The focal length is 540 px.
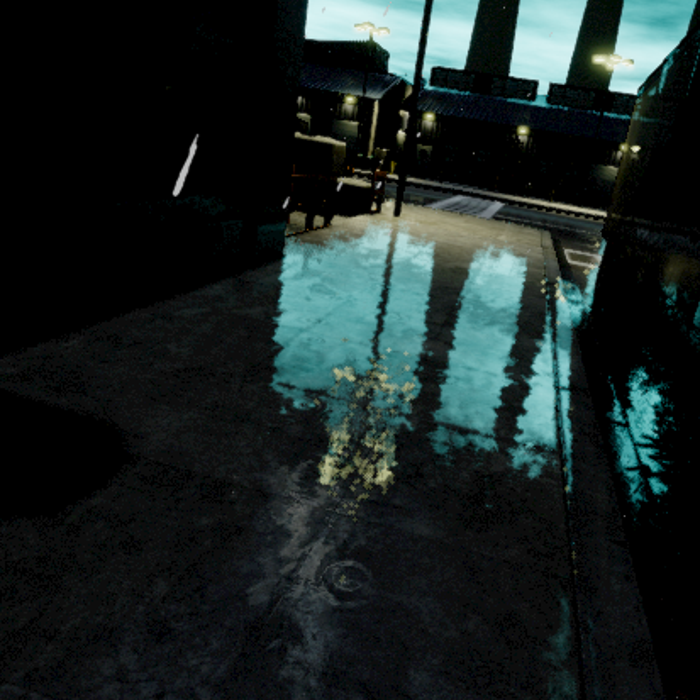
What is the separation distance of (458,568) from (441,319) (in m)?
4.14

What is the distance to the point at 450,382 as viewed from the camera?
188 inches

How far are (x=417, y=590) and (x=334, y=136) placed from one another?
51097 mm

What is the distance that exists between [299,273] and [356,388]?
12.0ft

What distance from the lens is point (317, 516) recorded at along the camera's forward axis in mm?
2976

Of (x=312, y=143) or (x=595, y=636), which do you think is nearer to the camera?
(x=595, y=636)

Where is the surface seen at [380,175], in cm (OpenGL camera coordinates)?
(90, 497, -1498)

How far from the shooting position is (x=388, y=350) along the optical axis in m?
5.35

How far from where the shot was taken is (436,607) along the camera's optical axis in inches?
97.4

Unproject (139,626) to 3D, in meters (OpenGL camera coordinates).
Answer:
(-0.78, -1.04, -2.30)

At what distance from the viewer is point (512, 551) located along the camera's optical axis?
284 cm

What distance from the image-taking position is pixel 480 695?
6.92 feet

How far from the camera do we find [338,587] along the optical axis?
2.54m

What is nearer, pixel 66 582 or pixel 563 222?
pixel 66 582

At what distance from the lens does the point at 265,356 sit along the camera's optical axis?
4853 mm

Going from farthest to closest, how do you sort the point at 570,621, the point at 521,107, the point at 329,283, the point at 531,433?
the point at 521,107 → the point at 329,283 → the point at 531,433 → the point at 570,621

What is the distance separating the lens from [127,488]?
305 centimetres

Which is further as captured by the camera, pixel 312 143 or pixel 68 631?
pixel 312 143

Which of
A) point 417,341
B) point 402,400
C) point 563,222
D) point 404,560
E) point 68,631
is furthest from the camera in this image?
point 563,222

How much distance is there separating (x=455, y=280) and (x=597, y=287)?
2.99 metres

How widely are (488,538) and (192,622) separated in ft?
4.83

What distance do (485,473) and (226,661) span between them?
1.89 meters

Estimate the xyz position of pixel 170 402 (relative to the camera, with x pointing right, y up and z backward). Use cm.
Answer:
(-119, -34, -394)
